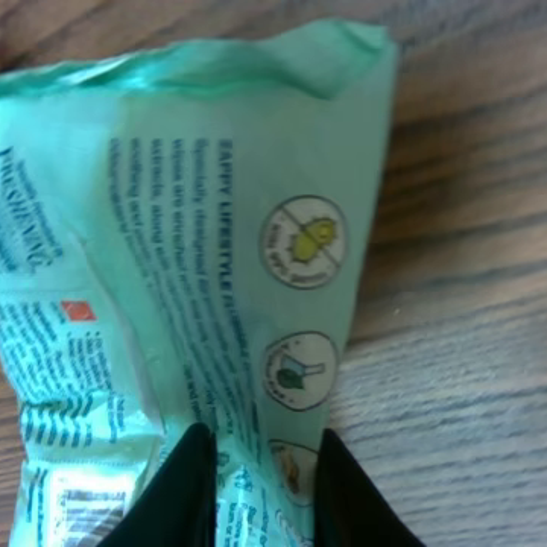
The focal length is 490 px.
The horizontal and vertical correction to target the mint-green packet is 0.017 metres to the left and 0.054 metres up.
